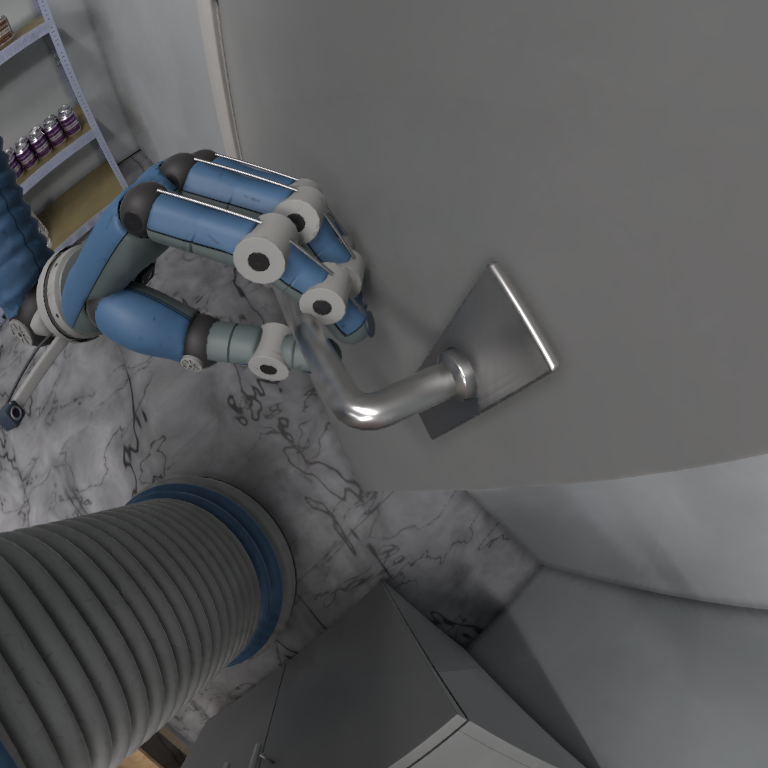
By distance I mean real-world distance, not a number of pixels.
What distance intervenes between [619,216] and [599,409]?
56 mm

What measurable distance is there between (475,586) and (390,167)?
1.242m

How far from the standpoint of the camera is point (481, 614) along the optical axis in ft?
3.437

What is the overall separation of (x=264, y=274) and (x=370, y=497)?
103.7 centimetres

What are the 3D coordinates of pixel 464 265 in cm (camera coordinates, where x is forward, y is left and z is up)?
(13.5, -3.1, 4.6)

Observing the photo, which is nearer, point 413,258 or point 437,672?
point 413,258

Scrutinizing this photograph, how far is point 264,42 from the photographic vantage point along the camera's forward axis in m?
0.227

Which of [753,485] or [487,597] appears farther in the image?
[487,597]

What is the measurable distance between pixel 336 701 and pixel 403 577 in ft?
1.946

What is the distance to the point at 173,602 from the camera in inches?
16.75

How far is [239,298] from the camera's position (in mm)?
1253

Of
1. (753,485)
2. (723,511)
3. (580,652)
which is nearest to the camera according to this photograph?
(753,485)

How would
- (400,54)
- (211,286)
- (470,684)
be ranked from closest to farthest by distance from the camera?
(400,54), (470,684), (211,286)

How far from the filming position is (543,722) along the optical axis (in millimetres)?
512

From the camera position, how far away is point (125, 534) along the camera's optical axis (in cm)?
45.5

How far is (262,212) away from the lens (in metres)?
0.178

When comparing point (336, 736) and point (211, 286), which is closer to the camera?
point (336, 736)

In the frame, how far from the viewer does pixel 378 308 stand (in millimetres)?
254

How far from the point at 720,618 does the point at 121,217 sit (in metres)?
0.962

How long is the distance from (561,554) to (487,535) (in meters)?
0.284

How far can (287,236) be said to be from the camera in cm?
16.6

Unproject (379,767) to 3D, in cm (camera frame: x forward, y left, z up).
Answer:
(26.9, 0.5, -45.6)

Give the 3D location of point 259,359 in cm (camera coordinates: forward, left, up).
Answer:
(22.8, 8.0, 1.6)
